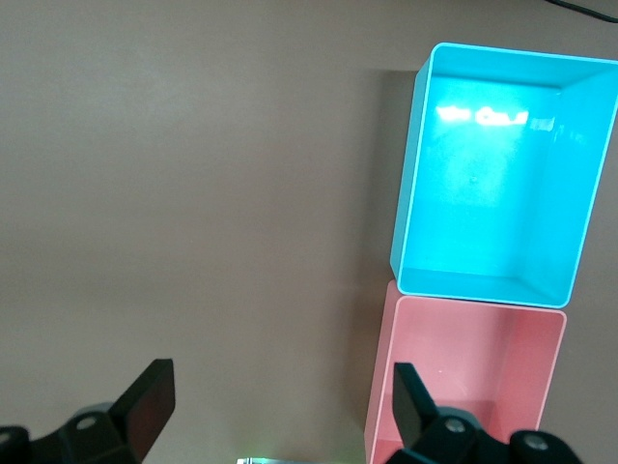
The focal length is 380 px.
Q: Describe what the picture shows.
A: A blue plastic bin and a pink one sit end to end on a plain greyish surface, with the black fingers of a gripper reaching in from the bottom edge.
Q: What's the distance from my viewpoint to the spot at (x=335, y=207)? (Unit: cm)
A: 58.5 cm
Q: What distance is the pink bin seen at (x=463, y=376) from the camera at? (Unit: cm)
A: 64.2 cm
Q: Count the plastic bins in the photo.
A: There are two plastic bins.
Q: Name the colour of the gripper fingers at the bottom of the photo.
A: The gripper fingers are black.
